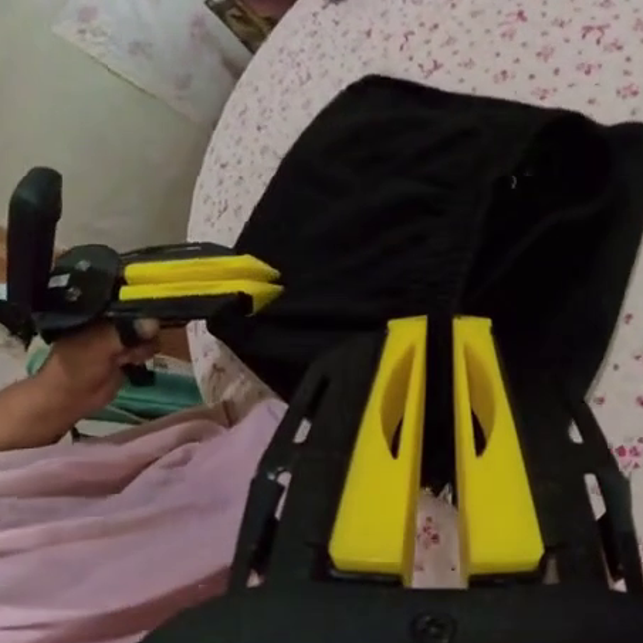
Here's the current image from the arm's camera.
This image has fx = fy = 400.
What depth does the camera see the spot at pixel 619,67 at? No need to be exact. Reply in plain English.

I'd say 28 cm.

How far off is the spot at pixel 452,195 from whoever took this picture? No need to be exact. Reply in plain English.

Maybe 36 cm.

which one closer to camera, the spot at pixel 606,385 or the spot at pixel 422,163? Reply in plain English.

It looks like the spot at pixel 606,385 is nearer.

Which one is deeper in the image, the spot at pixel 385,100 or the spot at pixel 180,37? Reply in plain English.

The spot at pixel 180,37, by depth.

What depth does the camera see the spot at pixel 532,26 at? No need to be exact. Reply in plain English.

The depth is 37 cm.

